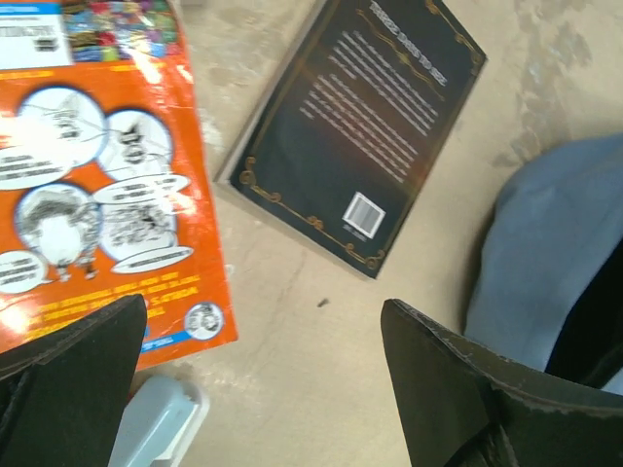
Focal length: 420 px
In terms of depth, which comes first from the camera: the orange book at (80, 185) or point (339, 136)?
the orange book at (80, 185)

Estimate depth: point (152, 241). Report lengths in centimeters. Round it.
22 cm

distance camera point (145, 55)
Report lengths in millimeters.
209 mm

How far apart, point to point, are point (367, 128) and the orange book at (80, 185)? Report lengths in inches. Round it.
8 in

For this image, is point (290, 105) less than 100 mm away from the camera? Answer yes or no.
no

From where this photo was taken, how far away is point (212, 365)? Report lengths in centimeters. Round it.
28 cm

